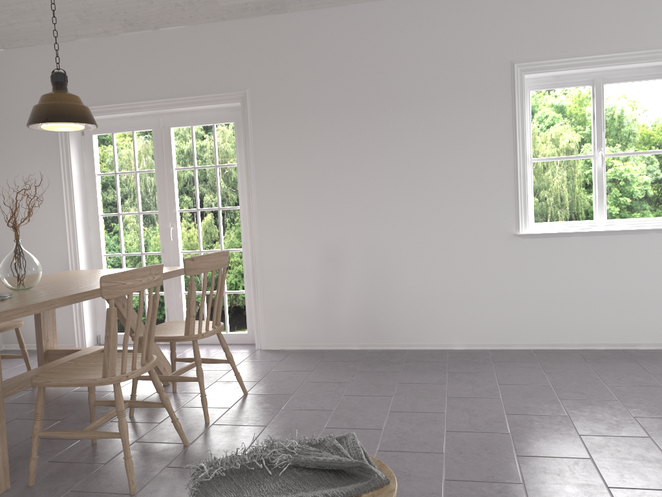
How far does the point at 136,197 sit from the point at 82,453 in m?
2.75

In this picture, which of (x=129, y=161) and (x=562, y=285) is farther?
(x=129, y=161)

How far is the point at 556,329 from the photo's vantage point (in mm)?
4196

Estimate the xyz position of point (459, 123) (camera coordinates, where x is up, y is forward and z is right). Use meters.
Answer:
(0.92, 4.23, 0.95)

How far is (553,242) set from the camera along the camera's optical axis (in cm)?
416

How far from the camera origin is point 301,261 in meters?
4.55

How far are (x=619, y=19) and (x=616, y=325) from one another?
214cm

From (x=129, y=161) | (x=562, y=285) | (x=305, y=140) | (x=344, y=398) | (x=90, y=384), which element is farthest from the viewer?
(x=129, y=161)

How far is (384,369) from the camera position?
390 centimetres

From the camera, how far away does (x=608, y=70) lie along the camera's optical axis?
13.6 feet

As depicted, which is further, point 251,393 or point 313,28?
point 313,28

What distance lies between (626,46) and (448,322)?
7.53ft

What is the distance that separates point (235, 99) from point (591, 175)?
2800 millimetres

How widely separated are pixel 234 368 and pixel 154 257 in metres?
1.96

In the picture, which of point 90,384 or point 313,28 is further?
point 313,28

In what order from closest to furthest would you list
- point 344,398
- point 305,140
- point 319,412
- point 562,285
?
1. point 319,412
2. point 344,398
3. point 562,285
4. point 305,140

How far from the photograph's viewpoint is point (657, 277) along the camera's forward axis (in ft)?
13.2

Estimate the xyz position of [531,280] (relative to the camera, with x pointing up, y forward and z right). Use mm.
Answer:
(-235, 4206, 1468)

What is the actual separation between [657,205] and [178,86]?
12.4ft

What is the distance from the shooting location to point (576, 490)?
216cm

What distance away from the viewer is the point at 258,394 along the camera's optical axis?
138 inches

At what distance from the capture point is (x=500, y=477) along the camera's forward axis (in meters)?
2.29

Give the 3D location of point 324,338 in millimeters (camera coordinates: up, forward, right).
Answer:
(-713, 4565, -49)
